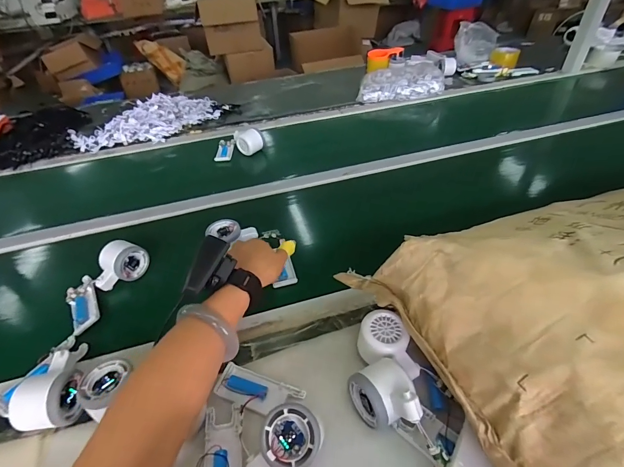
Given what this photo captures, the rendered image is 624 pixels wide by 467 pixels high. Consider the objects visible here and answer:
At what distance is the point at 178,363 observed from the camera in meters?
0.285

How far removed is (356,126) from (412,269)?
0.791 meters

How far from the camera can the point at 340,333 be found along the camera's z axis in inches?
17.36

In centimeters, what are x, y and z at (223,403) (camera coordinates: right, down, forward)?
(-10.3, 19.9, 39.3)

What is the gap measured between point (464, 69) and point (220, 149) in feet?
3.052

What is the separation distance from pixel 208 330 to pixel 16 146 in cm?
101.4

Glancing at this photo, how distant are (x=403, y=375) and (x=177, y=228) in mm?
553

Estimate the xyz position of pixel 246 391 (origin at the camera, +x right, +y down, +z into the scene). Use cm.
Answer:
(-7.6, 18.6, 39.4)

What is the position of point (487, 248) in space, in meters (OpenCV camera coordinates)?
(0.162, 0.014, 0.310)

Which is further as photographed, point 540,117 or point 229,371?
point 540,117

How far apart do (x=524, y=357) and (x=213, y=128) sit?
3.229 feet

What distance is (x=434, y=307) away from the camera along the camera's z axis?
319mm

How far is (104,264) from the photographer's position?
1.793 feet

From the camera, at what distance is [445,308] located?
0.309 metres

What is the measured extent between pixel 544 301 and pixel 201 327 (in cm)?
29.1

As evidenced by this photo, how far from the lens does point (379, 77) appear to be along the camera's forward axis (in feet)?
3.558

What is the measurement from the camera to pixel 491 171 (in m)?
1.425

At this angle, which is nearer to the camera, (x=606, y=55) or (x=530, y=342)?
(x=530, y=342)

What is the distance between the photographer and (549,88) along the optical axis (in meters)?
1.234

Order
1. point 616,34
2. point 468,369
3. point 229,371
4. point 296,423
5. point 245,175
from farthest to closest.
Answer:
point 616,34, point 245,175, point 229,371, point 296,423, point 468,369

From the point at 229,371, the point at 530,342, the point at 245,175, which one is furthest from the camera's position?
the point at 245,175

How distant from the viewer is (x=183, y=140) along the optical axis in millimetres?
966

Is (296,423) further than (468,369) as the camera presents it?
Yes
